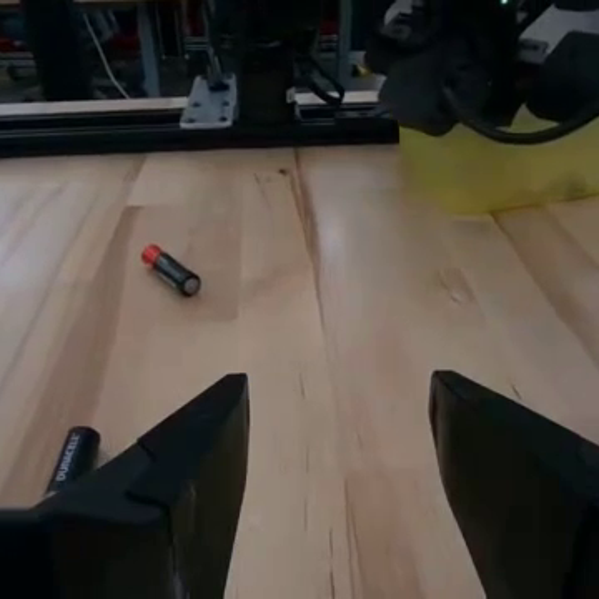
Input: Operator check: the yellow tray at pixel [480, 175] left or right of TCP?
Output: Right
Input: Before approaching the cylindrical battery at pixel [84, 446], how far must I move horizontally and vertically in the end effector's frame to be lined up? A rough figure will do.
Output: Left 0.10 metres and down 0.07 metres
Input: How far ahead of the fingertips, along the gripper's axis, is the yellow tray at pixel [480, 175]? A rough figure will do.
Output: 0.30 metres
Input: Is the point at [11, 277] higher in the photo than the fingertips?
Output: Yes
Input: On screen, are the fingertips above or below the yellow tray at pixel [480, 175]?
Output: Below
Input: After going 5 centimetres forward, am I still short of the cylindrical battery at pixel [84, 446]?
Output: Yes
